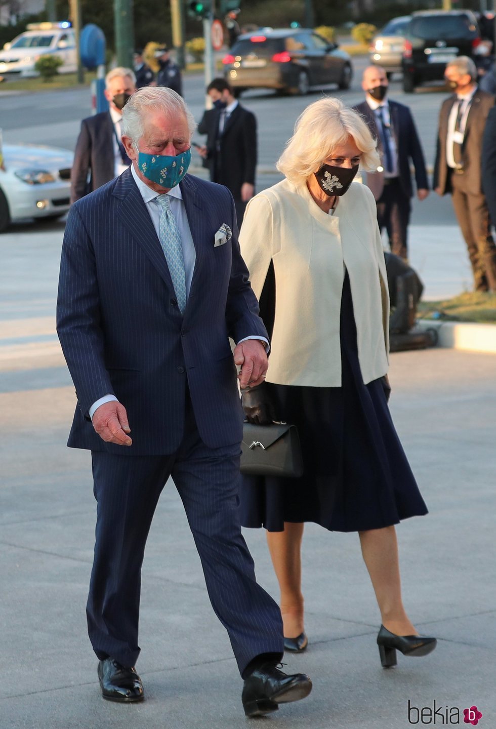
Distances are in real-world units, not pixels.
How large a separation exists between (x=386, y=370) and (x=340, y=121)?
85 cm

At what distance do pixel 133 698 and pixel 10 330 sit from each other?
698 cm

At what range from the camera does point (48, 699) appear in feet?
13.9

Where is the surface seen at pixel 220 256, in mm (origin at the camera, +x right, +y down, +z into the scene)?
(-82, -319, 4090)

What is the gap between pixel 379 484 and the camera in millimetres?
4480

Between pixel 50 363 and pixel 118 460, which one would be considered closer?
pixel 118 460

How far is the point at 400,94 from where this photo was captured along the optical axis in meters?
37.2

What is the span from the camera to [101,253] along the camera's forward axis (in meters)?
3.97

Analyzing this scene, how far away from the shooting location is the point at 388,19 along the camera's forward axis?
6831 centimetres

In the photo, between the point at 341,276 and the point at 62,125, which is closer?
the point at 341,276

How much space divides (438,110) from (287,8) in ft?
126

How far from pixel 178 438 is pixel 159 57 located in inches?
855

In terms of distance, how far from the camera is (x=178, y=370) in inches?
158

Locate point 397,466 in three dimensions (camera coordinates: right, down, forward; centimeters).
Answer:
(50, 34, 458)

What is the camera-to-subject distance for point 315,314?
4.51 metres

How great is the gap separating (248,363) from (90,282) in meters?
0.51

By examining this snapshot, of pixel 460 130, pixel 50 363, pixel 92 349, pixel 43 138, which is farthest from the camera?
pixel 43 138

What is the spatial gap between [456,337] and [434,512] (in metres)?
4.09

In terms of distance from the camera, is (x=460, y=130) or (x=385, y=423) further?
(x=460, y=130)

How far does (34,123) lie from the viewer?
34.5 metres

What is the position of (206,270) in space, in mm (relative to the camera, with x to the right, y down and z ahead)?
(-122, -277, 4043)

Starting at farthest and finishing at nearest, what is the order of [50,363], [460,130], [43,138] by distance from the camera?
[43,138], [460,130], [50,363]

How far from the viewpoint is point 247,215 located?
15.1ft
